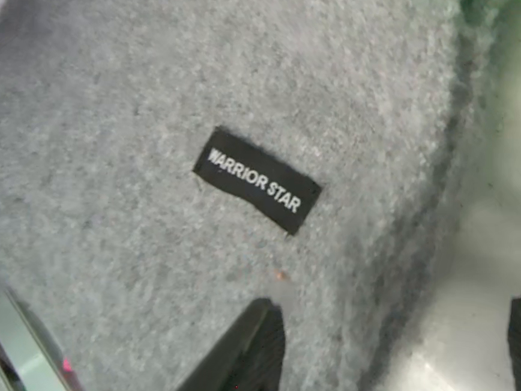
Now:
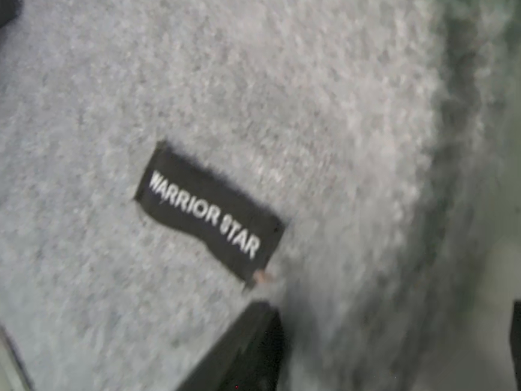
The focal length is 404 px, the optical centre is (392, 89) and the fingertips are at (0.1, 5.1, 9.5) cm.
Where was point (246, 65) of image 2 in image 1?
[296, 70]
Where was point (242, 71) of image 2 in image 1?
[293, 74]
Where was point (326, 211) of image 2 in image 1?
[356, 176]
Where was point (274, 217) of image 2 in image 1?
[312, 183]
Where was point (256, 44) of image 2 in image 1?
[308, 54]
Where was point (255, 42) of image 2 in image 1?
[307, 52]
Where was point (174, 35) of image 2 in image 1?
[236, 46]
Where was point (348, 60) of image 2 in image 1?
[388, 63]
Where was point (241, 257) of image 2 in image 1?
[285, 212]
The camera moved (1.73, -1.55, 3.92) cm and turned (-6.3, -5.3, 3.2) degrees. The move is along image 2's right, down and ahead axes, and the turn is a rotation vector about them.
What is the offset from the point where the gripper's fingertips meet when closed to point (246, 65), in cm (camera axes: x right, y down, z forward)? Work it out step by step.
In image 1: (296, 70)
Lens distortion: small
Without the rotation = (296, 70) rotated by (6.3, 5.3, -3.2) degrees = (332, 30)
Shift in x = 332 - 246 = 86 px
Pixels from centre = 332 - 392 = -60 px
Depth = (focal length · move right - pixels from centre · move ahead) / shift = (404 · 1.73 - (-60) · 3.92) / 86 = (698.92 - (-235.2)) / 86 = 934.12 / 86 = 10.9 cm
Right of the camera = (x - centre x) · depth / focal length = (246 - 392) · 10.9 / 404 = -3.9 cm
Down from the camera = (y - centre y) · depth / focal length = (65 - 89) · 10.9 / 404 = -0.6 cm
From the fingertips = (right, down, depth) - fingertips = (-3.9, -0.6, 10.9) - (0.1, 5.1, 9.5) = (-4.0, -5.7, 1.4) cm
If I closed now, would that point be between the fingertips? no
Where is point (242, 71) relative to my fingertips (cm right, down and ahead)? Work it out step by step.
In image 1: (293, 74)
Lens distortion: small
Without the rotation = (293, 74) rotated by (6.3, 5.3, -3.2) degrees = (329, 34)
Shift in x = 329 - 242 = 87 px
Pixels from centre = 329 - 392 = -63 px
Depth = (focal length · move right - pixels from centre · move ahead) / shift = (404 · 1.73 - (-63) · 3.92) / 87 = (698.92 - (-246.96)) / 87 = 945.88 / 87 = 10.9 cm
Right of the camera = (x - centre x) · depth / focal length = (242 - 392) · 10.9 / 404 = -4.0 cm
Down from the camera = (y - centre y) · depth / focal length = (71 - 89) · 10.9 / 404 = -0.5 cm
From the fingertips = (right, down, depth) - fingertips = (-4.0, -0.5, 10.9) - (0.1, 5.1, 9.5) = (-4.1, -5.6, 1.4) cm
If I closed now, would that point be between the fingertips? no
